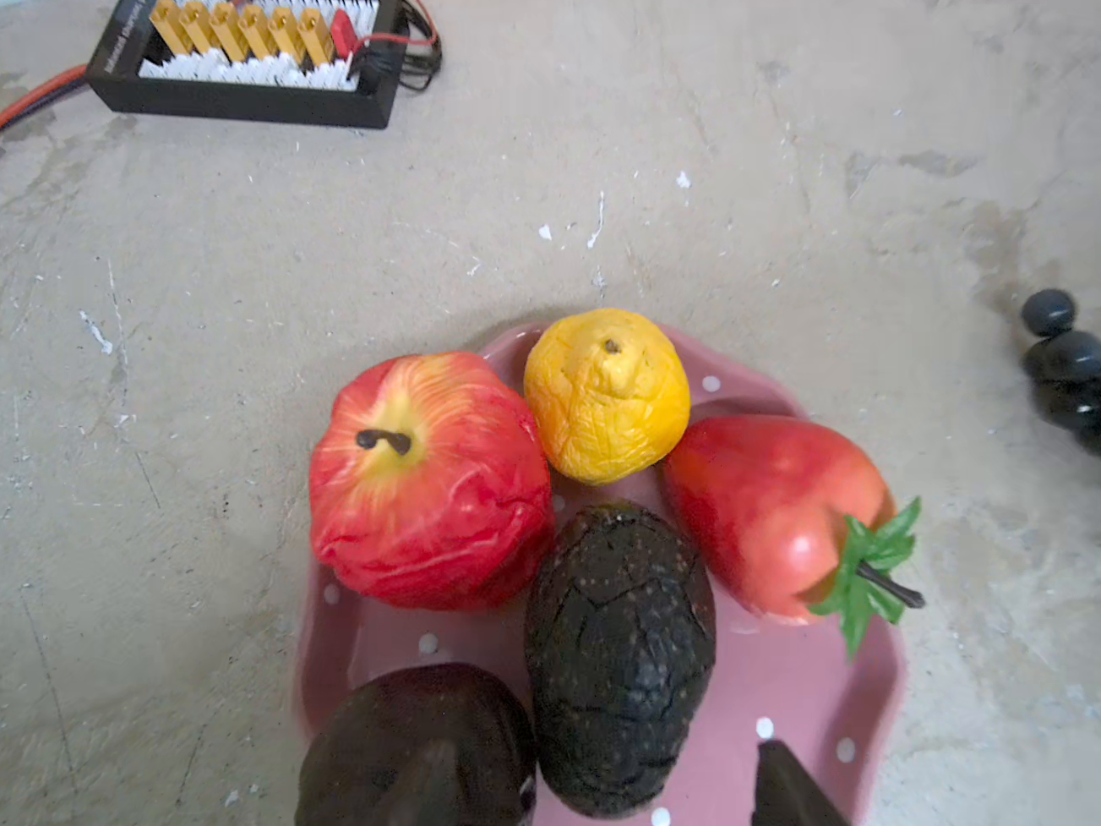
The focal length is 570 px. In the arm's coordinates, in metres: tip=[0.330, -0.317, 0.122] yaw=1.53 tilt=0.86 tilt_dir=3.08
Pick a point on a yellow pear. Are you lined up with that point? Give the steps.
Yellow pear: at (609, 396)
Spot straight below the gripper: (598, 753)
Gap right in the image ≈ 0.003 m
Gap up in the image ≈ 0.091 m
Image right, in the arm's axes = (cos(yaw), sin(yaw)) = (cos(1.53), sin(1.53)) = (0.041, 0.999)
Image up, in the arm's axes = (-sin(yaw), cos(yaw)) = (-0.999, 0.041)
Move = gap right × image right + gap up × image up = 0.003 × (0.041, 0.999) + 0.091 × (-0.999, 0.041) = (-0.091, 0.007) m
Target = tip + move = (0.330, -0.317) + (-0.091, 0.007) = (0.239, -0.310) m
Length of the move = √((-0.091)² + 0.007²) = 0.091 m
Lined up (within 0.02 m)? 0.091 ≥ 0.02, so no
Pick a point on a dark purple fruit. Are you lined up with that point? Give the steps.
Dark purple fruit: at (392, 709)
Spot straight below the gripper: (598, 753)
Gap right in the image ≈ -0.050 m
Gap up in the image ≈ 0.010 m
Image right, in the arm's axes = (cos(yaw), sin(yaw)) = (cos(1.53), sin(1.53)) = (0.041, 0.999)
Image up, in the arm's axes = (-sin(yaw), cos(yaw)) = (-0.999, 0.041)
Move = gap right × image right + gap up × image up = -0.050 × (0.041, 0.999) + 0.010 × (-0.999, 0.041) = (-0.012, -0.050) m
Target = tip + move = (0.330, -0.317) + (-0.012, -0.050) = (0.318, -0.367) m
Length of the move = √((-0.012)² + (-0.050)²) = 0.051 m
Lined up (within 0.02 m)? 0.051 ≥ 0.02, so no
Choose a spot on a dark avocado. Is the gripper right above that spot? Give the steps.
Dark avocado: at (616, 656)
Spot straight below the gripper: (598, 753)
Gap right in the image ≈ 0.005 m
Gap up in the image ≈ 0.021 m
Image right, in the arm's axes = (cos(yaw), sin(yaw)) = (cos(1.53), sin(1.53)) = (0.041, 0.999)
Image up, in the arm's axes = (-sin(yaw), cos(yaw)) = (-0.999, 0.041)
Move = gap right × image right + gap up × image up = 0.005 × (0.041, 0.999) + 0.021 × (-0.999, 0.041) = (-0.021, 0.006) m
Target = tip + move = (0.330, -0.317) + (-0.021, 0.006) = (0.309, -0.311) m
Length of the move = √((-0.021)² + 0.006²) = 0.022 m
Lined up (within 0.02 m)? 0.022 ≥ 0.02, so no
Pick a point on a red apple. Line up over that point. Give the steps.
Red apple: at (427, 482)
Spot straight below the gripper: (598, 753)
Gap right in the image ≈ -0.042 m
Gap up in the image ≈ 0.059 m
Image right, in the arm's axes = (cos(yaw), sin(yaw)) = (cos(1.53), sin(1.53)) = (0.041, 0.999)
Image up, in the arm's axes = (-sin(yaw), cos(yaw)) = (-0.999, 0.041)
Move = gap right × image right + gap up × image up = -0.042 × (0.041, 0.999) + 0.059 × (-0.999, 0.041) = (-0.061, -0.040) m
Target = tip + move = (0.330, -0.317) + (-0.061, -0.040) = (0.269, -0.357) m
Length of the move = √((-0.061)² + (-0.040)²) = 0.073 m
Already lined up (within 0.02 m)? 0.073 ≥ 0.02, so no
